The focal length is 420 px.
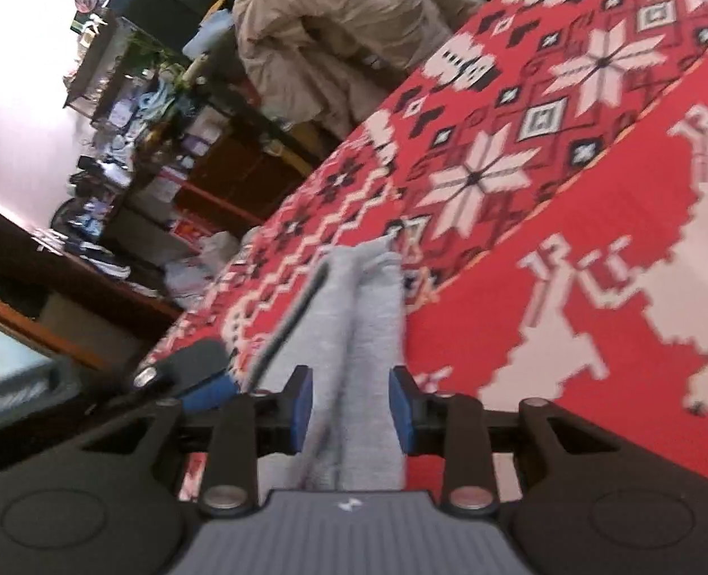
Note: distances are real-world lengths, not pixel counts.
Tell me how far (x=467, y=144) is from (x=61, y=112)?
93.20 inches

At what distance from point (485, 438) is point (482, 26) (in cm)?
43.3

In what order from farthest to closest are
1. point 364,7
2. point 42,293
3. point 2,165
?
point 42,293 → point 2,165 → point 364,7

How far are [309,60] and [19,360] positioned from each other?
1.717m

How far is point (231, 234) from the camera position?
1.957 metres

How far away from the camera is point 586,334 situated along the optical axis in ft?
0.537

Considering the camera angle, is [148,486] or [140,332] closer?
[148,486]

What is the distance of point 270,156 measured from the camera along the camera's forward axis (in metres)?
1.677

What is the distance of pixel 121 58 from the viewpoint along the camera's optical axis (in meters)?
1.515

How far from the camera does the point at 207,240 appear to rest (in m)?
1.963

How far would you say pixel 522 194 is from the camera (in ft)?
0.759

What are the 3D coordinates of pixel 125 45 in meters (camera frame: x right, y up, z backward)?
(-1.050, 1.102, -1.480)

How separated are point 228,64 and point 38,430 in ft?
5.406

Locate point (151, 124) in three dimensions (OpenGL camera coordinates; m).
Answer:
(-0.848, 0.674, -1.511)

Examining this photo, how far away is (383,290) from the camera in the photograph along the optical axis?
0.263m

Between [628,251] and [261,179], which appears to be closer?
[628,251]

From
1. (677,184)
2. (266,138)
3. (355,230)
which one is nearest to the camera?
(677,184)

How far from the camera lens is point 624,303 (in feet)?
0.509

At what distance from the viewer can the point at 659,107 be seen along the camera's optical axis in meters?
0.170

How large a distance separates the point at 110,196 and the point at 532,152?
216.2 cm

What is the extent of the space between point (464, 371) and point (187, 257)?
231.7 centimetres

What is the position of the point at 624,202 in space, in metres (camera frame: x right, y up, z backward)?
(0.134, 0.041, -0.173)

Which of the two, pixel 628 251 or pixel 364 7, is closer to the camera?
pixel 628 251
